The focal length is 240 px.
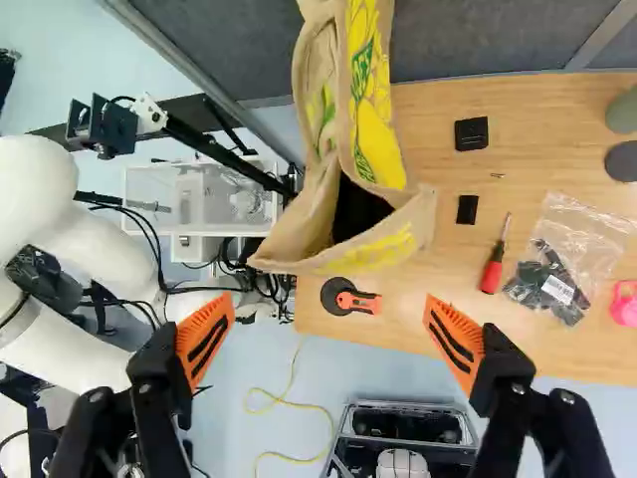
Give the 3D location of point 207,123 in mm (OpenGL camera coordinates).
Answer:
(-800, 845, -1563)

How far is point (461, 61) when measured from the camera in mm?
511

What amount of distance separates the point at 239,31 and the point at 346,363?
1349 mm

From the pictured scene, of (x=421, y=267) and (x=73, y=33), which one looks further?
(x=73, y=33)

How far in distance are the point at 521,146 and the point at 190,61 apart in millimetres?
780

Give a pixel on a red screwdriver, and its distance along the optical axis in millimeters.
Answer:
(491, 274), 478 millimeters

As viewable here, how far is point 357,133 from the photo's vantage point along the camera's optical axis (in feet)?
1.178

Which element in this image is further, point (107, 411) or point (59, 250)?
point (59, 250)

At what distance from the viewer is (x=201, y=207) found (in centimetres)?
81.5

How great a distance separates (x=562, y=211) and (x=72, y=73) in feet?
11.285

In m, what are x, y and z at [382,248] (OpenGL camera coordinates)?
(0.072, 0.002, -0.310)

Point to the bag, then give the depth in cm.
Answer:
(376,139), 43.3 cm

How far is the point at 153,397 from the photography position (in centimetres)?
10.0

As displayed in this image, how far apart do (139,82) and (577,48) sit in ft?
7.992

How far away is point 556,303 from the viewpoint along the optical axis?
45.4 cm

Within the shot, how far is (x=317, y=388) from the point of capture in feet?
4.282

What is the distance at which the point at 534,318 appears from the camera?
0.475 m

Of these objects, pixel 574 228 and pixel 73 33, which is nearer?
pixel 574 228

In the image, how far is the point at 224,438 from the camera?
146.6cm
